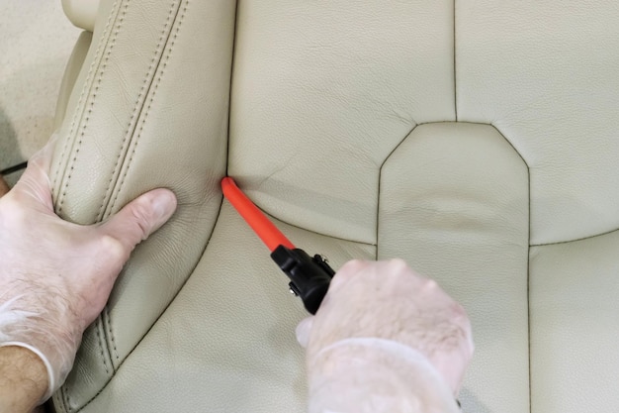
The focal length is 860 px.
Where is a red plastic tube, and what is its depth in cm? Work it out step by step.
Position in the image: (254, 216)
Endpoints: (221, 179), (291, 249)
Span in pixels = √((291 − 221)² + (249 − 179)²) = 99 px
Actual span ≈ 7.4 cm
Distance = focal length × actual span / span in pixels = 860 × 7.4 / 99 = 64.3 cm
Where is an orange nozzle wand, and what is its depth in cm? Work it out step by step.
Position in the image: (284, 251)
Endpoints: (221, 179), (323, 297)
Span in pixels = √((323 − 221)² + (297 − 179)²) = 156 px
Actual span ≈ 10.6 cm
Distance = focal length × actual span / span in pixels = 860 × 10.6 / 156 = 58.4 cm
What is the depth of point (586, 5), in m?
0.654
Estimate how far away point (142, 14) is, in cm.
62.5
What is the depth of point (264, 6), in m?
0.679
